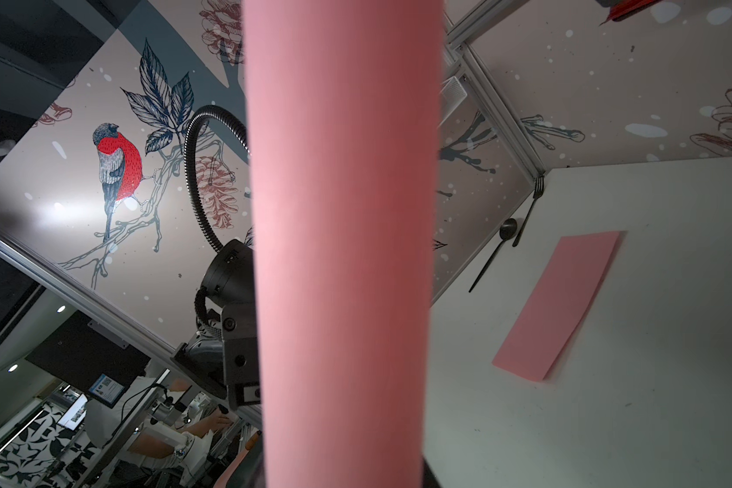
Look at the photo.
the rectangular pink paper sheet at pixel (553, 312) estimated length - 0.301 m
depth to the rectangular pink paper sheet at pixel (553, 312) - 0.524 m
